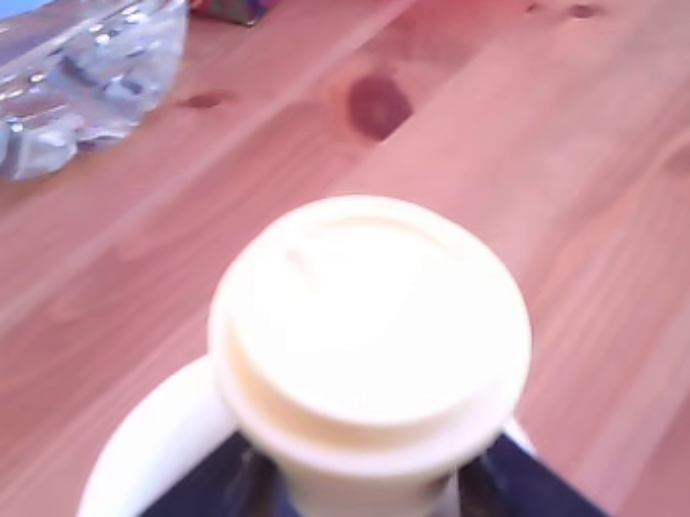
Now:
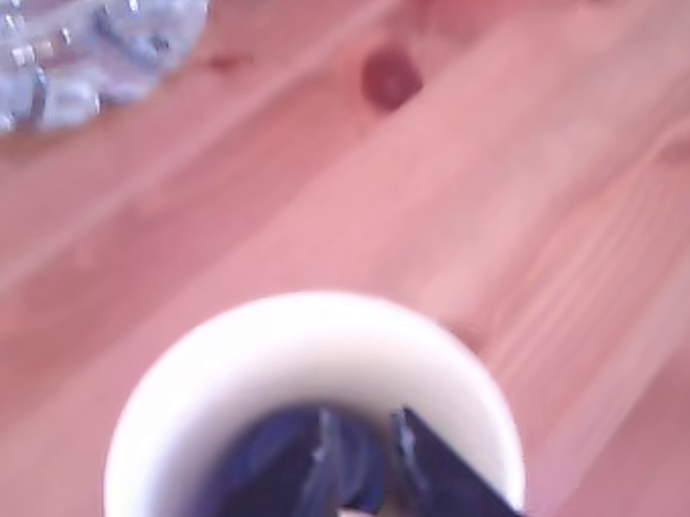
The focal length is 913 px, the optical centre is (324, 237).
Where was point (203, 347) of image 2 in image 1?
[183, 388]
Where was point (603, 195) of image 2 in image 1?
[611, 210]
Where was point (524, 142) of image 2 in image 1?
[523, 161]
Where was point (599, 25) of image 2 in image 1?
[591, 39]
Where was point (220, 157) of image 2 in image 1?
[205, 197]
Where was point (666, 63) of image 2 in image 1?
[664, 72]
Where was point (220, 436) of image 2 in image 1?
hidden
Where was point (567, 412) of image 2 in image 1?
[592, 442]
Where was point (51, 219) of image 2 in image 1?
[30, 273]
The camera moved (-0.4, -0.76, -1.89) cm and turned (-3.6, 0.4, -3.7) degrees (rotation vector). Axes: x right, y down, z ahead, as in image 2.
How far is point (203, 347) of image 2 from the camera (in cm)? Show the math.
In image 1: (183, 388)
Lens distortion: small
With the camera's turn undone = (183, 388) rotated by (3.6, -0.4, 3.7) degrees = (170, 320)
Disparity in x = 170 − 203 = -33 px
Pixels from centre = 170 − 324 = -154 px
Depth = (focal length × move right − pixels from centre × move ahead) / disparity = (913 × (-0.4) − (-154) × (-1.89)) / (-33) = (-365.2 − 291.06) / (-33) = -656.26 / (-33) = 19.9 cm
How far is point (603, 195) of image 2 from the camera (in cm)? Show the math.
In image 1: (611, 210)
Lens distortion: small
With the camera's turn undone = (611, 210) rotated by (3.6, -0.4, 3.7) degrees = (608, 171)
Disparity in y = 171 − 195 = -24 px
Pixels from centre = 171 − 237 = -66 px
Depth = (focal length × move down − pixels from centre × move ahead) / disparity = (913 × (-0.76) − (-66) × (-1.89)) / (-24) = (-693.88 − 124.74) / (-24) = -818.62 / (-24) = 34.1 cm
